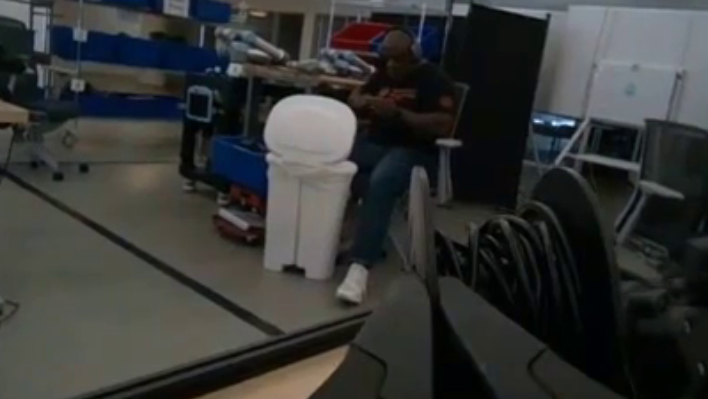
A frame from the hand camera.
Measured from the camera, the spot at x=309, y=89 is 3.5 m away.
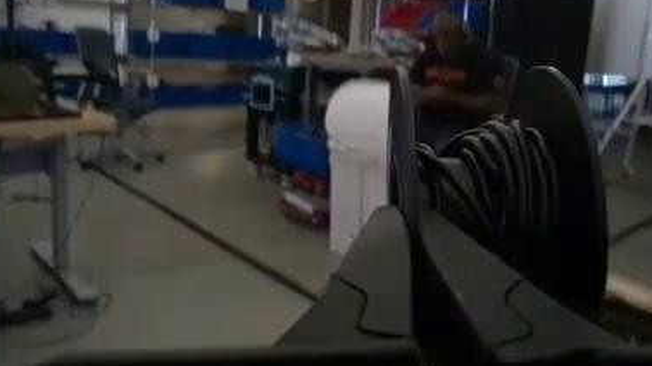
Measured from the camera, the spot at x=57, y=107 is 2.3 m away.
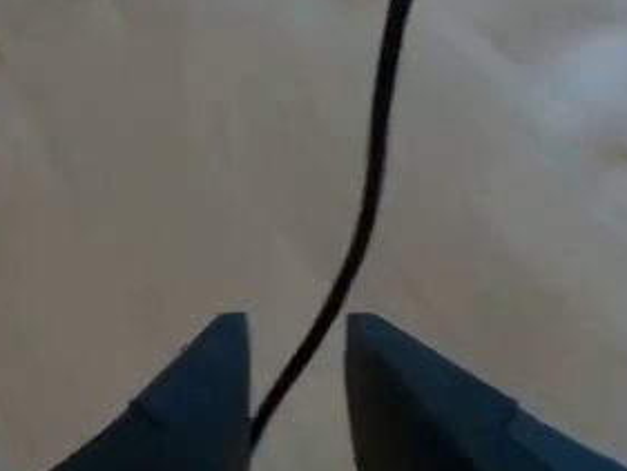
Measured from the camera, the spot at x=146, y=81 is 0.2 m away.
